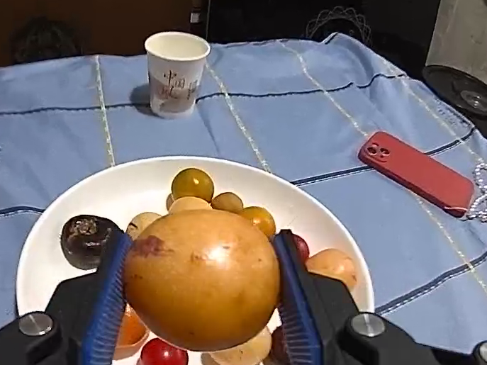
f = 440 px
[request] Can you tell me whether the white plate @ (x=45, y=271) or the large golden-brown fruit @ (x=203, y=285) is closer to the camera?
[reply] The large golden-brown fruit
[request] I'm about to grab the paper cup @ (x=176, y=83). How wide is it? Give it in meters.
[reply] 0.062 meters
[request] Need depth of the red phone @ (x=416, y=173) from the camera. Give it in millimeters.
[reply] 466 millimeters
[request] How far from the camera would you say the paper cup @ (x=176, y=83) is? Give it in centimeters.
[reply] 48.3 centimeters
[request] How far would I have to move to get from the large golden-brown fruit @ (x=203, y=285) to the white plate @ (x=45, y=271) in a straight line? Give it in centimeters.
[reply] 23.9 centimeters
